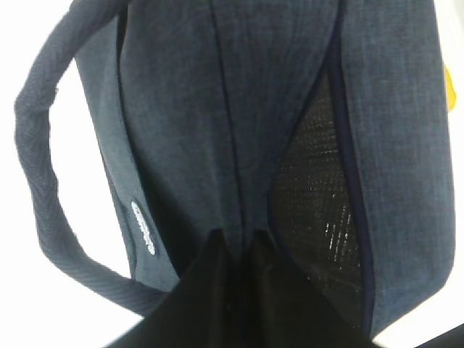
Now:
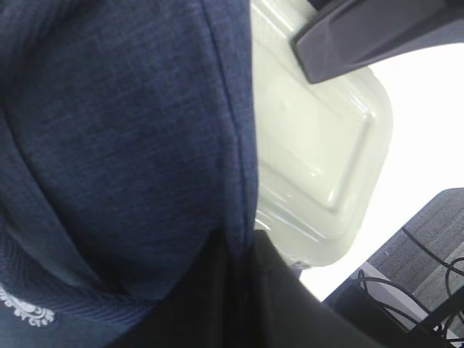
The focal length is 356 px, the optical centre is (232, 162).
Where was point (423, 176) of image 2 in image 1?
out of view
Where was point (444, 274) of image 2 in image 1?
out of view
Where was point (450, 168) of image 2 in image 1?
out of view
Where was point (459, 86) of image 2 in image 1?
out of view
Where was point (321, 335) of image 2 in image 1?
on the gripper
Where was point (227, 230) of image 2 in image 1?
on the gripper
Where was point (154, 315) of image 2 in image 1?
on the gripper
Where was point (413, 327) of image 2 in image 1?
out of view
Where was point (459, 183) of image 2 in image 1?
out of view
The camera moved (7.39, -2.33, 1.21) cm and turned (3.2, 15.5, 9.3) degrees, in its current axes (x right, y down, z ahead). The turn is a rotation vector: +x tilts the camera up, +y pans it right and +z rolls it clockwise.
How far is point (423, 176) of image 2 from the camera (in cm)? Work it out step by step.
Match in image 1: out of view, so can't triangulate
Estimated depth ≈ 42.1 cm
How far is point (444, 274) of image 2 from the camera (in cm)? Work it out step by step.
Match in image 1: out of view, so can't triangulate
Estimated depth ≈ 137.9 cm
